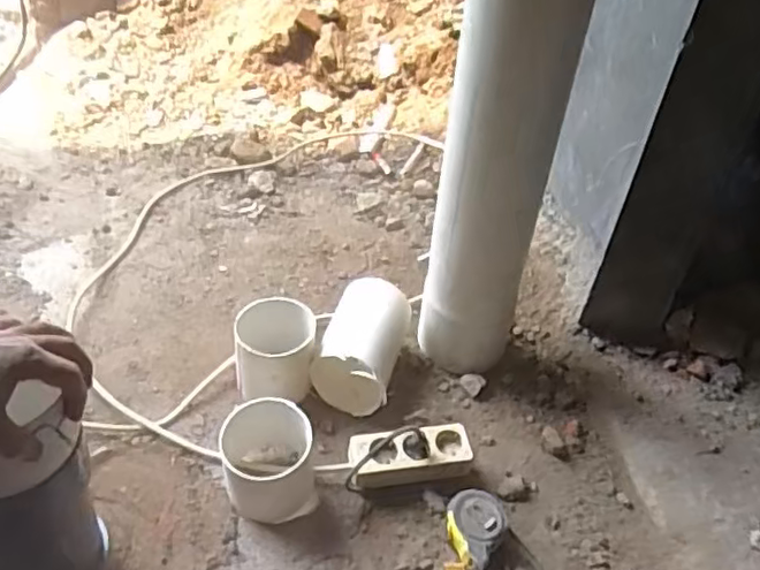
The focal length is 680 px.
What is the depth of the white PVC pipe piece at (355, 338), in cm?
105.4
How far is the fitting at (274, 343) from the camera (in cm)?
100.5
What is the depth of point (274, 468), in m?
0.808
